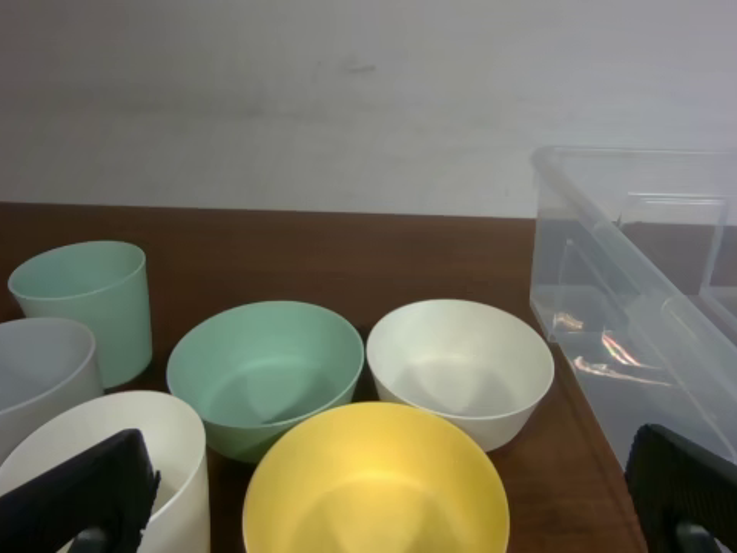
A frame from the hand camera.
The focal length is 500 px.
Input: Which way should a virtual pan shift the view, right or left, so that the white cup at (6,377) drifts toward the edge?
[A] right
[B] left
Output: [A]
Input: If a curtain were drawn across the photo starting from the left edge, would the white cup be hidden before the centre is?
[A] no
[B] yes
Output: [B]
